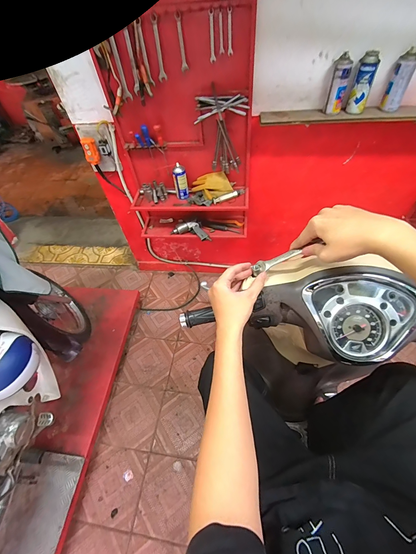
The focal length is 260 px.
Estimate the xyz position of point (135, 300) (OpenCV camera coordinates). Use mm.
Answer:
(-460, 151, 1664)

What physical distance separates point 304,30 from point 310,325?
3.220 feet

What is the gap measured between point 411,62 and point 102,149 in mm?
1214

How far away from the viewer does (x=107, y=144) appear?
1.202m

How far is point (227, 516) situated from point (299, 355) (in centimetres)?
54.9

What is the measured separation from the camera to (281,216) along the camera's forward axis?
1.531 m

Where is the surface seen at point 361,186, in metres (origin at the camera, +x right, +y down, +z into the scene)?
(0.747, -0.439, 1.282)

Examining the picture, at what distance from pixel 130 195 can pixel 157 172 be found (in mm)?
207

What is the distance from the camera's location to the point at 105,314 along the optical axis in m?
1.659

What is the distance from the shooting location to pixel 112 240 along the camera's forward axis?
213.8 centimetres

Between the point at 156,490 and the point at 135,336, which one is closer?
the point at 156,490

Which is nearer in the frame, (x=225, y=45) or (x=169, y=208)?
(x=225, y=45)

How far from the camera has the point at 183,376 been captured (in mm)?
1511

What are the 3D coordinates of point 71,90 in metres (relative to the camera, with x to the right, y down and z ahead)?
(-0.550, -0.754, 1.062)

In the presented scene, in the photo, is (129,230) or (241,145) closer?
(241,145)

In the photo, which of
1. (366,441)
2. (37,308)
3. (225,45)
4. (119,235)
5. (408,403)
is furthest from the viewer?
(119,235)

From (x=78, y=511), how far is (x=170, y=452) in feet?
1.492

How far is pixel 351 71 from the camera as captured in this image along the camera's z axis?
89.5 centimetres

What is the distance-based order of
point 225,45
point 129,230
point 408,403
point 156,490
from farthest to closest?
point 129,230 → point 156,490 → point 225,45 → point 408,403

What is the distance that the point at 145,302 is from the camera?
1.806 metres

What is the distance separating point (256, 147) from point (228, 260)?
2.500ft

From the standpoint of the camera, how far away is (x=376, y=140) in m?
1.114

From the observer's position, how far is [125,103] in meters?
1.046
